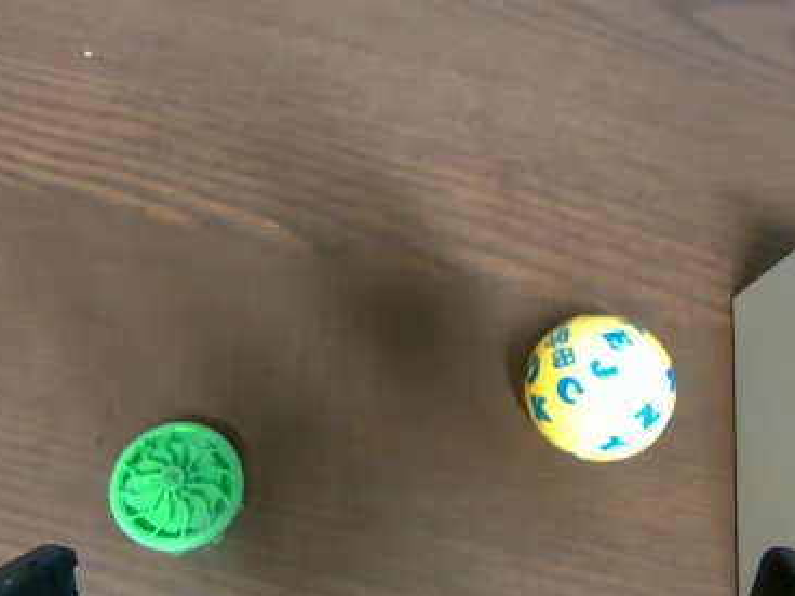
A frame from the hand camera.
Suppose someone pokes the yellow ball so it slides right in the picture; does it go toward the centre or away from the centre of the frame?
away from the centre
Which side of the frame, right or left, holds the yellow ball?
right
